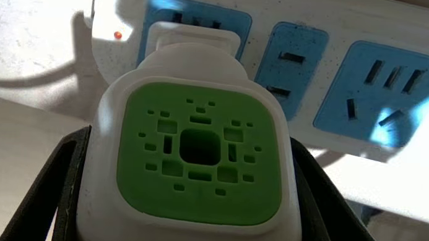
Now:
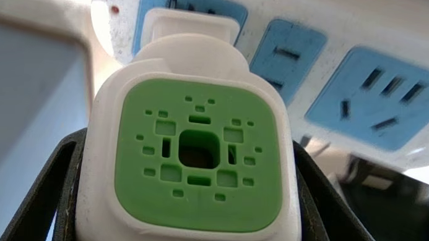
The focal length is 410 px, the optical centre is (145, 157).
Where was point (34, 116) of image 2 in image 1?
out of view
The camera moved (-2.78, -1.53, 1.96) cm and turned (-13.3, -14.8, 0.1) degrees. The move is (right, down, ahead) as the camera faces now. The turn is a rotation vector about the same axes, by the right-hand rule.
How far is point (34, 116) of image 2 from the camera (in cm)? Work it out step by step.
Same point in image 1: out of view, so can't triangulate
Depth ≈ 111.3 cm
